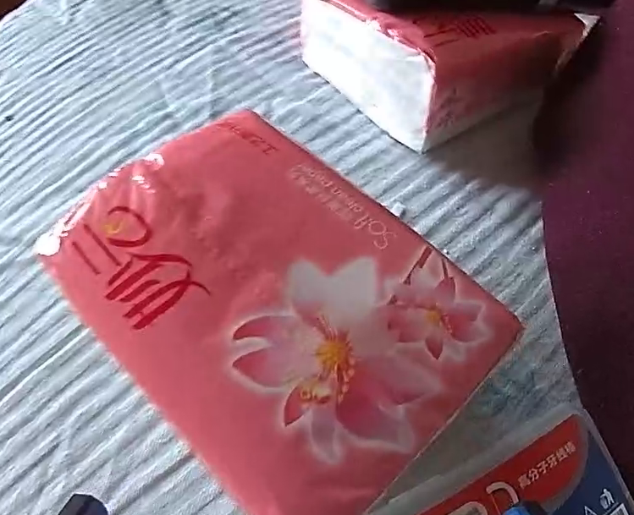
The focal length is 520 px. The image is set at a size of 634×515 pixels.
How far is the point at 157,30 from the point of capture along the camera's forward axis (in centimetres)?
28.1

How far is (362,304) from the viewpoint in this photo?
12.6 centimetres

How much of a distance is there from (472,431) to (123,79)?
241 mm

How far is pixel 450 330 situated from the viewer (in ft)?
0.42

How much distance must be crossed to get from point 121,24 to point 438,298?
0.27 m

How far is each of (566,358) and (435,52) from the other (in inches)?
5.07

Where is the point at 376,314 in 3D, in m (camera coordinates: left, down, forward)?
(-0.014, 0.014, 0.125)

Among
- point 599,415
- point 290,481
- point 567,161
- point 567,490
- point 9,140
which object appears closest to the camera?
point 290,481

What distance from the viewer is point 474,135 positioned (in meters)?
0.24

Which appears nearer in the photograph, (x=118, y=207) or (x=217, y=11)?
(x=118, y=207)

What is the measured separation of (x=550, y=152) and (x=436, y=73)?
59 millimetres

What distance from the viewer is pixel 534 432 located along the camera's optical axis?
140mm

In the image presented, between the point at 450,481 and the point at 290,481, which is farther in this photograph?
the point at 450,481

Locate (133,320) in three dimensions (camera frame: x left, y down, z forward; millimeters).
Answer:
(45, 14, 121)

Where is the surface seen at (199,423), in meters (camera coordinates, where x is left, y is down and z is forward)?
(0.027, 0.037, 0.111)

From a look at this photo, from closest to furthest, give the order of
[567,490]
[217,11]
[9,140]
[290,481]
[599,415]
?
[290,481], [567,490], [599,415], [9,140], [217,11]

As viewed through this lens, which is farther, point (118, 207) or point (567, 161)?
point (567, 161)

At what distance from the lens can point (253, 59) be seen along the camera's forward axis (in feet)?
0.86

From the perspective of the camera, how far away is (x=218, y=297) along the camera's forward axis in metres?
0.12

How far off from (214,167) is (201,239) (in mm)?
25

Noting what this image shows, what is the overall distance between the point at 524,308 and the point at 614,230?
1.98 inches

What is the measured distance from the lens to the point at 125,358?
12.0 cm

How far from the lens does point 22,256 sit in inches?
7.98
